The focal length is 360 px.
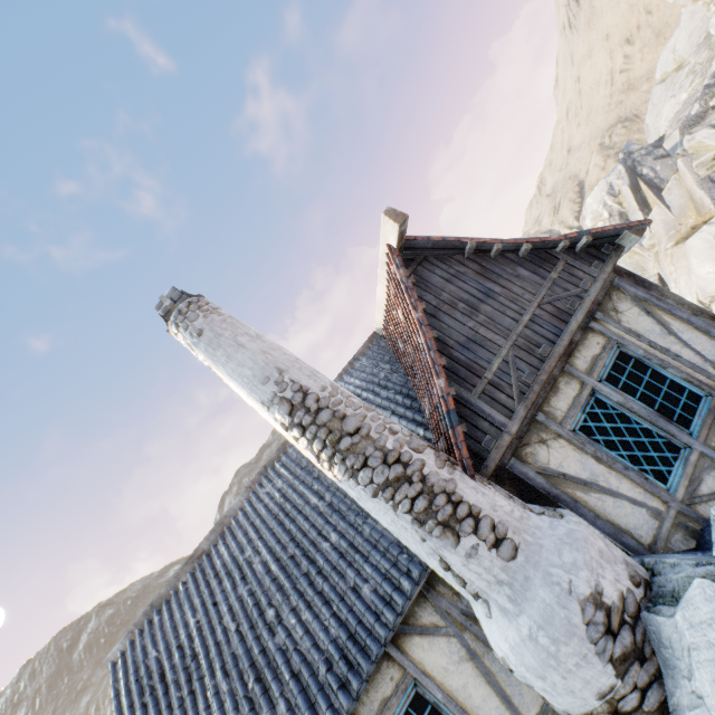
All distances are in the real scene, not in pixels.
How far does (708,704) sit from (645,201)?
32265mm

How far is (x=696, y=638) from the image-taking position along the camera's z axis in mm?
2762

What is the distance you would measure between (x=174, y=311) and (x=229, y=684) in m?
5.04

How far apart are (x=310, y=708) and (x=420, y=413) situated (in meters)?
3.94

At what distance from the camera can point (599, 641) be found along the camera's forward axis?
3.14 m

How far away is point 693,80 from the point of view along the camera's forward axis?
2566 cm

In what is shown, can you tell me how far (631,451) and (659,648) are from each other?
2.22 m

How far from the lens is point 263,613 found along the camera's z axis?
5.14 metres

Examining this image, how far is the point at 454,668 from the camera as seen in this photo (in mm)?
4297

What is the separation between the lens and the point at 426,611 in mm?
4520

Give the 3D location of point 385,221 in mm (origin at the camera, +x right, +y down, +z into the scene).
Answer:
(401, -1912, 5035)

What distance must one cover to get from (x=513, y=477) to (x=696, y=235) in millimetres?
27511

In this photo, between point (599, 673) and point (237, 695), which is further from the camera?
point (237, 695)

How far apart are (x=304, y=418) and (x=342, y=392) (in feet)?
1.93

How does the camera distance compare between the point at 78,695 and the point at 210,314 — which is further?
the point at 78,695

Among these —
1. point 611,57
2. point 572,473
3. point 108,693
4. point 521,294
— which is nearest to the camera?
point 572,473

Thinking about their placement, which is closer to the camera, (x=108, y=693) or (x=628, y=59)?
(x=628, y=59)

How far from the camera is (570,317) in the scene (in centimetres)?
518

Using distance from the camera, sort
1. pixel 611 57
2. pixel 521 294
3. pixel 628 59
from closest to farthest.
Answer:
pixel 521 294, pixel 628 59, pixel 611 57

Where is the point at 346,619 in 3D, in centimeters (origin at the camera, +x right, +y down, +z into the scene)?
(-13, 326, 445)

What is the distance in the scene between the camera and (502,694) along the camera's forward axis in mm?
4176

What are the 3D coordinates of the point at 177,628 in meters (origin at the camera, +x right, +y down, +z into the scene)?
(-2.92, 4.39, 5.79)

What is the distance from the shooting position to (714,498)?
4359 millimetres
